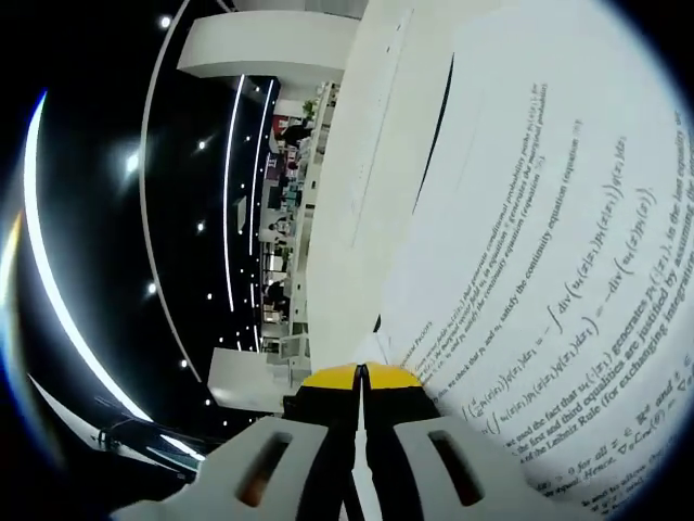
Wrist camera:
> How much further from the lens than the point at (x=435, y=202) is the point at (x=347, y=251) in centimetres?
18.7 cm
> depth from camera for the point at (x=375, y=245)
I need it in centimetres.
18.7 cm
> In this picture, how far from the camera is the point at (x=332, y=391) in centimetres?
7.9 cm
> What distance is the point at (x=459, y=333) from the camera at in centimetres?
7.1 cm
